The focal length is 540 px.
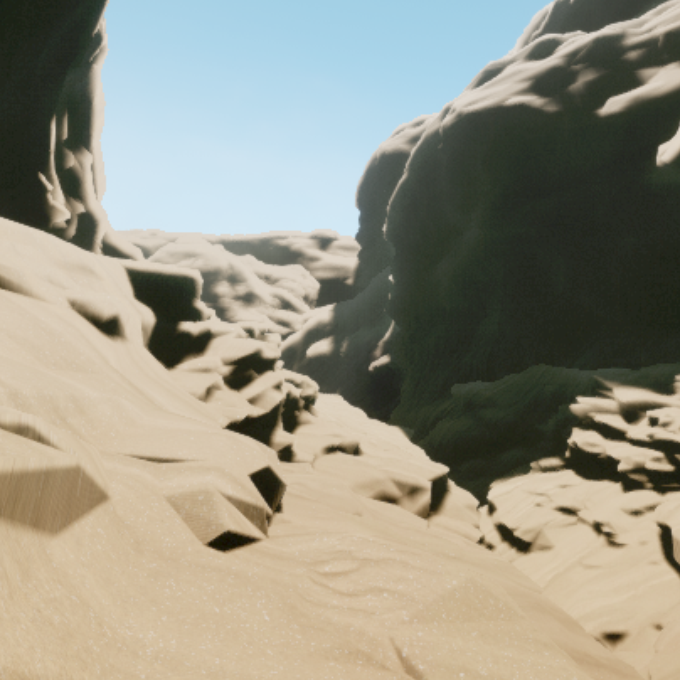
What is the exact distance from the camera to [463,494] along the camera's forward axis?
503 inches

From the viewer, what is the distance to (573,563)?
47.2 ft

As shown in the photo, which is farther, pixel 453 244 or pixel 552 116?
pixel 453 244

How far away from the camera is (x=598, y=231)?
97.4 ft

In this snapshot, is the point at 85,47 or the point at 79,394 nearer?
the point at 79,394

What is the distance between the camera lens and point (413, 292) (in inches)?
2060

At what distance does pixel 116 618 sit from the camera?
180cm

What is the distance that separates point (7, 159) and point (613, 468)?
23957 millimetres

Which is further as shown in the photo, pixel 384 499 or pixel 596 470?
pixel 596 470

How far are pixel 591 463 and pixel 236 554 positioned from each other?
18.8 m

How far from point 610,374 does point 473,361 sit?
19146 millimetres

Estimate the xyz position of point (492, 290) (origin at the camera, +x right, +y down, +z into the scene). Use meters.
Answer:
(12.15, -3.92, 41.10)

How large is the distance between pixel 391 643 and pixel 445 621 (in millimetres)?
422

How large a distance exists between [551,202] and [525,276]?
17.9 feet

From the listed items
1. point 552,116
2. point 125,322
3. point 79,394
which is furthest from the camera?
point 552,116

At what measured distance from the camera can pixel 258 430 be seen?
1000cm

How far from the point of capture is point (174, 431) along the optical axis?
13.9 ft

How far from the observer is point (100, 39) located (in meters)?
20.6

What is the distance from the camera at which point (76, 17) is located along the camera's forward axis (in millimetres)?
18882

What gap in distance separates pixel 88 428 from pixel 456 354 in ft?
139

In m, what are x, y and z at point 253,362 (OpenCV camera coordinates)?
(-1.59, 0.43, 10.70)

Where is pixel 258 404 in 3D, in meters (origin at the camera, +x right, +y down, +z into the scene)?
(-1.37, 1.14, 9.80)

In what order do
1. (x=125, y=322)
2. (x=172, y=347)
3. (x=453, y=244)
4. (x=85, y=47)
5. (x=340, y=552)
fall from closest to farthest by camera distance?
(x=340, y=552), (x=125, y=322), (x=172, y=347), (x=85, y=47), (x=453, y=244)
